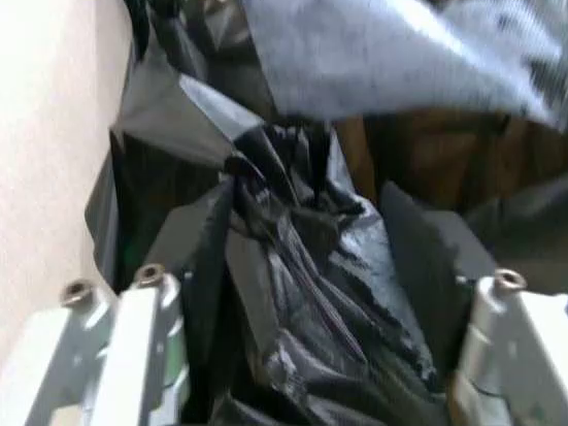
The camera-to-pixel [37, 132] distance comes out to 10 in.
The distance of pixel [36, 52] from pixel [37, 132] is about 2 in.
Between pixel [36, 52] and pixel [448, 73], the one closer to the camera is pixel [448, 73].
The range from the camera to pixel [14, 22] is 9 in.
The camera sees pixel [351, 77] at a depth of 5 in.
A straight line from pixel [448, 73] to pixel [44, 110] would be 11 in long.
